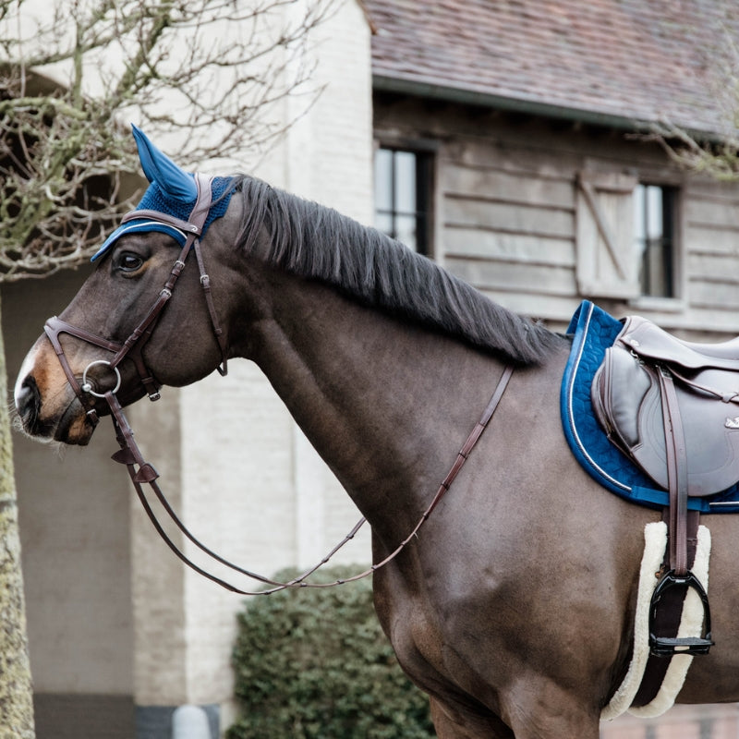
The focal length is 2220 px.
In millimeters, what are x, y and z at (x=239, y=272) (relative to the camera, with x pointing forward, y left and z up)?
(6314, 369, 275)

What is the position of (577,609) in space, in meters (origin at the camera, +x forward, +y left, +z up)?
(5.99, -0.56, -0.65)

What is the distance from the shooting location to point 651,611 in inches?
243

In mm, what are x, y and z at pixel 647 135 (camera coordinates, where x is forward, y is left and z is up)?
(21931, -2743, 2314)

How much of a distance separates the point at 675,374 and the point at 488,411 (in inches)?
22.7

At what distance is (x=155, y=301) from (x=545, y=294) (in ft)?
49.5

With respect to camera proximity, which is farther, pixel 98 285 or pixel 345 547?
pixel 345 547

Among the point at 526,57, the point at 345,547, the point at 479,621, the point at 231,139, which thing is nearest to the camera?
the point at 479,621

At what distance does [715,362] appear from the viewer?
6.67 meters

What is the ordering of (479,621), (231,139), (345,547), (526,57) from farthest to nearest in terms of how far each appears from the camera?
(526,57), (345,547), (231,139), (479,621)

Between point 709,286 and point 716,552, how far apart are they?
1786 cm

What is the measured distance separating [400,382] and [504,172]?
14502mm

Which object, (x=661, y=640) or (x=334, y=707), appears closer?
(x=661, y=640)

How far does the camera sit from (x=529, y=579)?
237 inches

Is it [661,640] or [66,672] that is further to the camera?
[66,672]

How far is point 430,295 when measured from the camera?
6438 mm

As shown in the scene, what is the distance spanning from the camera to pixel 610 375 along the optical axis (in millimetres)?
6355

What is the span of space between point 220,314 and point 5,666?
3642mm

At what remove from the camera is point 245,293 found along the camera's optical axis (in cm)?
633

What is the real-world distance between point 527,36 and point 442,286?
1551 centimetres

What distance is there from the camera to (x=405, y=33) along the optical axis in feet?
64.4

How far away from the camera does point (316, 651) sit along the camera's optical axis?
1427 cm

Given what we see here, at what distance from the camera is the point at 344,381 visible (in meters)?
6.38
